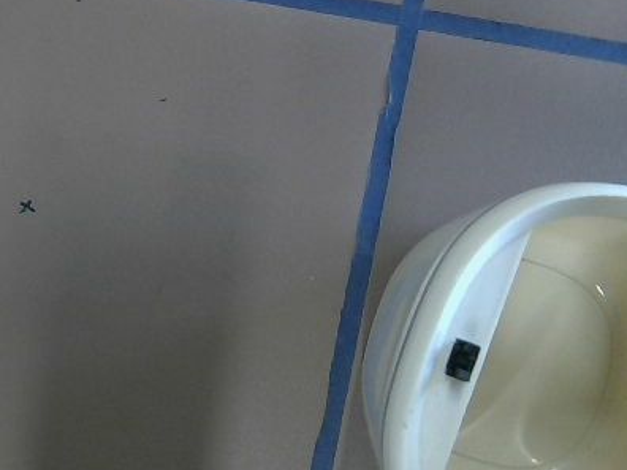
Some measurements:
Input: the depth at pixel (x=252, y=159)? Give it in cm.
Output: 35.8
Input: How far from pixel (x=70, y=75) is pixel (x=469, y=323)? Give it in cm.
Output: 23.6
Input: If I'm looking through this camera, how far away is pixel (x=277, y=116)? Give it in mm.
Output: 359
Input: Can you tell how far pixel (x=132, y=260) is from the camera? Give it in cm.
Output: 35.4
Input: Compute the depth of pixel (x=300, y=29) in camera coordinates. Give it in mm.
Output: 360
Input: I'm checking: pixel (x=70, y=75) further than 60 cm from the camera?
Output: no
